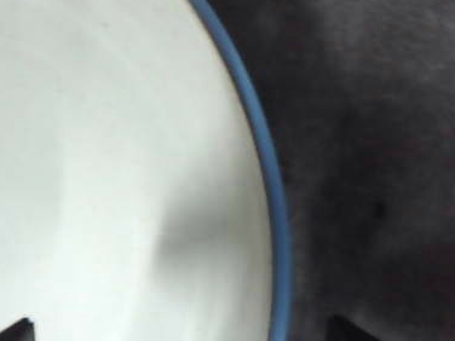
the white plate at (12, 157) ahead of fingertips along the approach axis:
0.059m
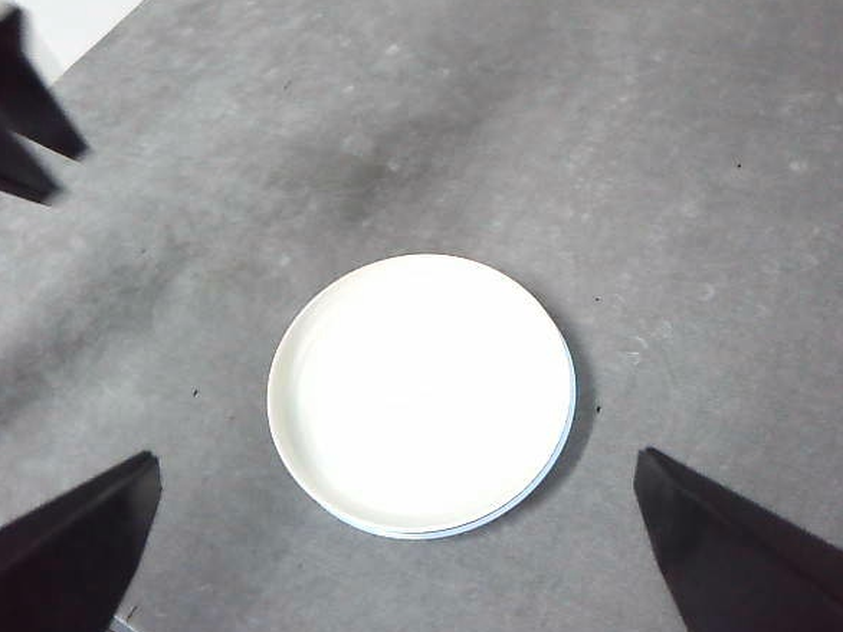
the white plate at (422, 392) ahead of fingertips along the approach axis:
0.298m
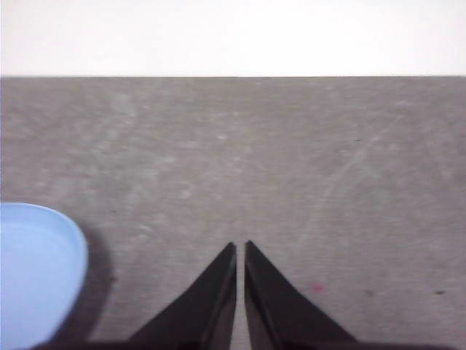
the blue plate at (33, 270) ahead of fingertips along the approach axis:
0.114m
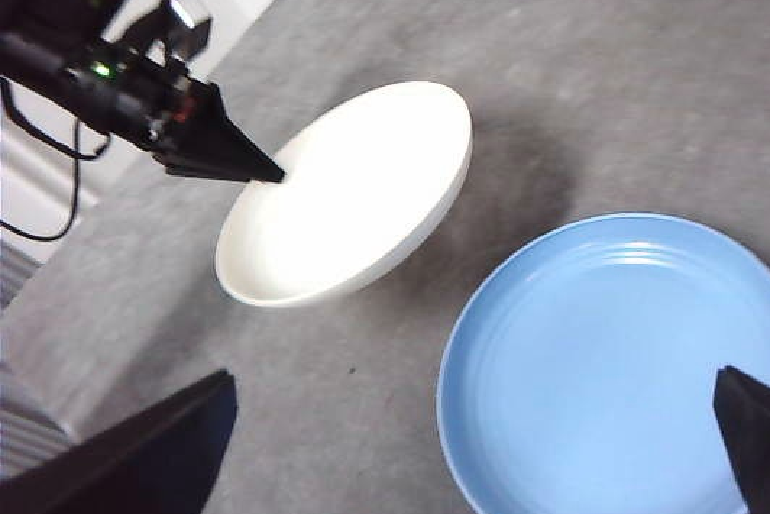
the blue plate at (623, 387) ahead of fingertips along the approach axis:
0.199m
